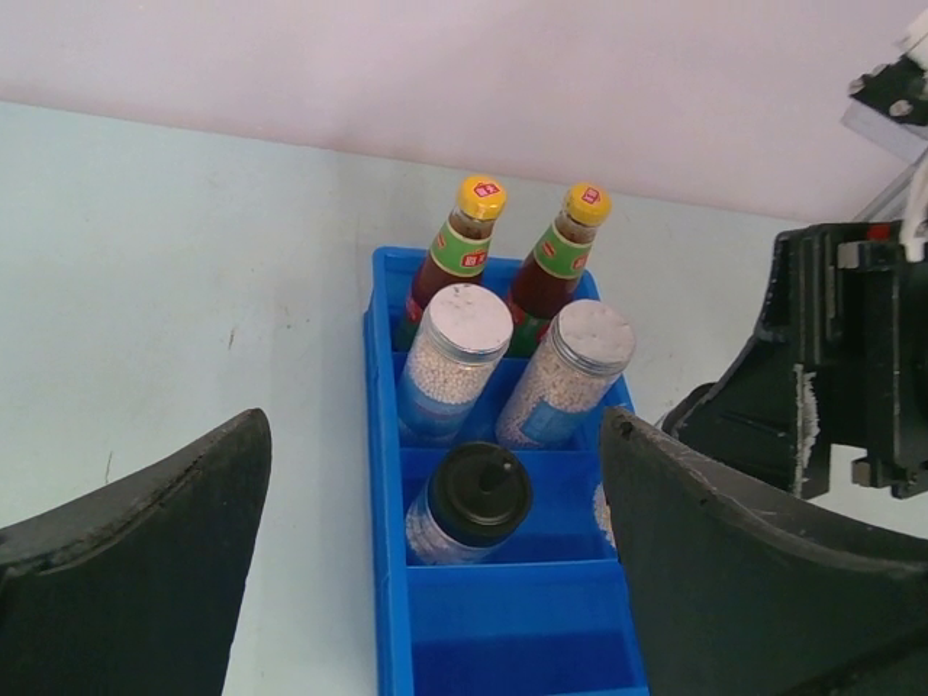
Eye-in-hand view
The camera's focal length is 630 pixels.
Prompt: What is the distance between the camera and the black-lidded jar at column 470, row 508?
Response: around 371 mm

Prompt: Ignoring left-right and up-down, how far ahead of the fingers along the gripper's axis is the grey-lidded jar at column 461, row 341?
Response: around 172 mm

Prompt: Moving forward 80 mm along where it's aimed, does the hand stay short of the blue tray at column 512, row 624? Yes or no?
Response: no

Prompt: Operator question: is the blue tray on the right of the gripper? Yes or no?
Response: yes

